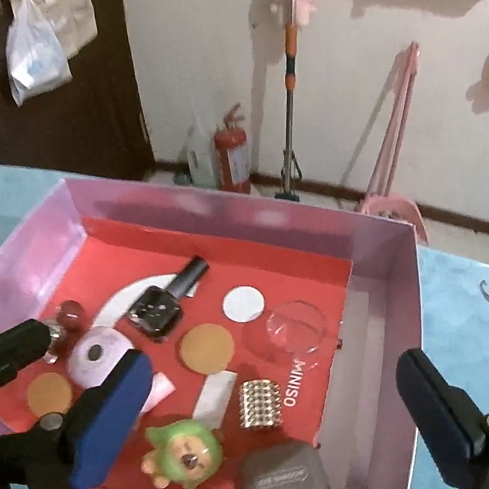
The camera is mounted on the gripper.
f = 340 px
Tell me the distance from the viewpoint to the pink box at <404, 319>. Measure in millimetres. 202 mm
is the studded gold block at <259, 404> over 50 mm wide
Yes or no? No
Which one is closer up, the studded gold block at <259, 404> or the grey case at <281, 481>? The grey case
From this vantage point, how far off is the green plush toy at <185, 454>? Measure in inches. 6.2 in
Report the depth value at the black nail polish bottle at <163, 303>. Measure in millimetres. 238 mm
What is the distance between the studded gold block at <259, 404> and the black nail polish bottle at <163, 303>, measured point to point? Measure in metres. 0.104 m
